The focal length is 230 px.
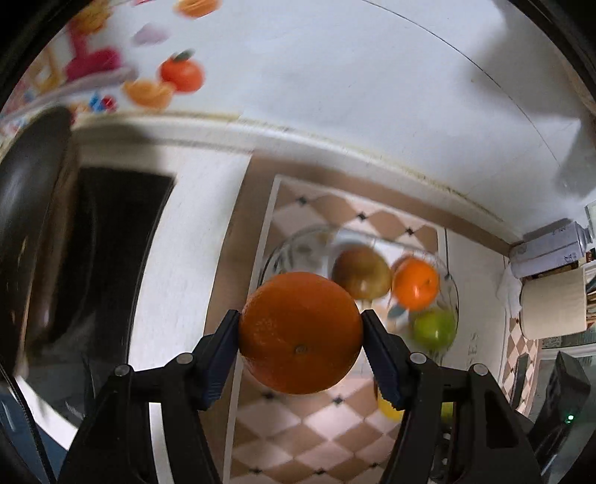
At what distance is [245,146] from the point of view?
0.284m

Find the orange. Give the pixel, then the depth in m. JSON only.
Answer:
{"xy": [300, 332], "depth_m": 0.092}

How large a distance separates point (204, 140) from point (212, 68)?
0.380 ft

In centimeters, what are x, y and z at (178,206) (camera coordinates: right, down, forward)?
(-15.2, -5.8, 25.4)

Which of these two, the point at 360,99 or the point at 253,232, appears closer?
the point at 360,99

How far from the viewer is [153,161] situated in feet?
0.856

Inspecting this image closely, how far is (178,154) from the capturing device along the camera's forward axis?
0.889 ft

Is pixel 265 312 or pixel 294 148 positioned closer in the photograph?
pixel 265 312

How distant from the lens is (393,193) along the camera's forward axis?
324 millimetres

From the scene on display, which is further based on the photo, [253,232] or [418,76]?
[253,232]

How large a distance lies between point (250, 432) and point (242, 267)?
0.654 feet

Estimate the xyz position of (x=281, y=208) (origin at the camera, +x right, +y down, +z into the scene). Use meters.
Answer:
(-0.023, -0.056, 0.280)

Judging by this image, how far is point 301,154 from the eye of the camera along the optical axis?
288 millimetres

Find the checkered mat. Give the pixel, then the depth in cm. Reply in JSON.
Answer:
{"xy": [298, 436], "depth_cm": 21.1}

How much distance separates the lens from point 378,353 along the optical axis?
8.5cm

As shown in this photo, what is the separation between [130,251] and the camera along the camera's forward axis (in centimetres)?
22.3

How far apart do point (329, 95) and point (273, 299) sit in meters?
0.220

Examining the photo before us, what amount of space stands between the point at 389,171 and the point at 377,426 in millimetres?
354

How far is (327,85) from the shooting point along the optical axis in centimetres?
18.8
